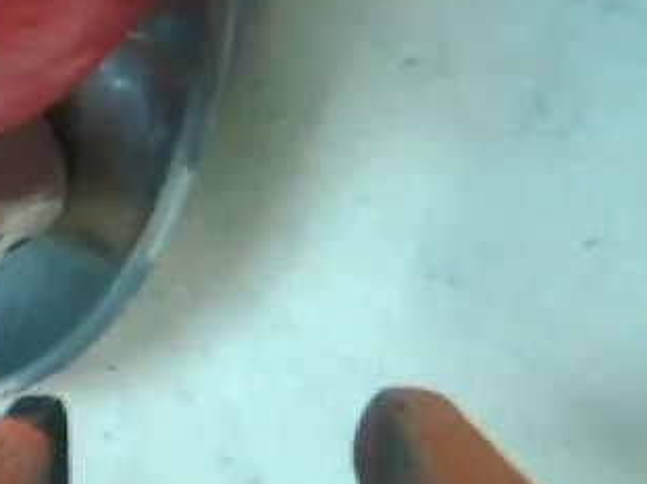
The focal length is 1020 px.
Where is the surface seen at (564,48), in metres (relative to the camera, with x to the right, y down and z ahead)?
(0.028, -0.023, 0.124)

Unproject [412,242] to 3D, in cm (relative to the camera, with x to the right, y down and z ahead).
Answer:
(1.3, 0.0, 14.8)

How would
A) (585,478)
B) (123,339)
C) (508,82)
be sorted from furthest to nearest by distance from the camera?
(123,339), (585,478), (508,82)

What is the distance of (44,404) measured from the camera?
0.359 ft

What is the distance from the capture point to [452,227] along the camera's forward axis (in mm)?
144

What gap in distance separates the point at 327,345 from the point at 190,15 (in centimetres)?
5.8

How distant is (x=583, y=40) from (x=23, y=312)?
0.115 metres

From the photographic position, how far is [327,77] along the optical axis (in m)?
0.143

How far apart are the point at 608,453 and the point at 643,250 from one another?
0.107ft

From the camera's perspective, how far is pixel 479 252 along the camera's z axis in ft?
0.470

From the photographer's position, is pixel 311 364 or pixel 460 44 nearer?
pixel 460 44

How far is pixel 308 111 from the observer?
5.81 inches

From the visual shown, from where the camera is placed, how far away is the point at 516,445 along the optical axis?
0.154 m

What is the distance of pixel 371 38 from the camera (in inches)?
5.39

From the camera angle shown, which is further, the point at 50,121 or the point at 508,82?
the point at 50,121

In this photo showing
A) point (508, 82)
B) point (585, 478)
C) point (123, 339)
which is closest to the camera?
point (508, 82)

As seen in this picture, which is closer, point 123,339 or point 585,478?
point 585,478

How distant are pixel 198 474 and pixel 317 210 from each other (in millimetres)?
70

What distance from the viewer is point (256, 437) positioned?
0.607ft

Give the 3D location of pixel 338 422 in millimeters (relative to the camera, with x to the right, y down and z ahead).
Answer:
(2, 30, 173)

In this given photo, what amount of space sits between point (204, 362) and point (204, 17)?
7.1 centimetres

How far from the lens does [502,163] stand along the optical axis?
0.135m

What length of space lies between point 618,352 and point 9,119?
84 mm
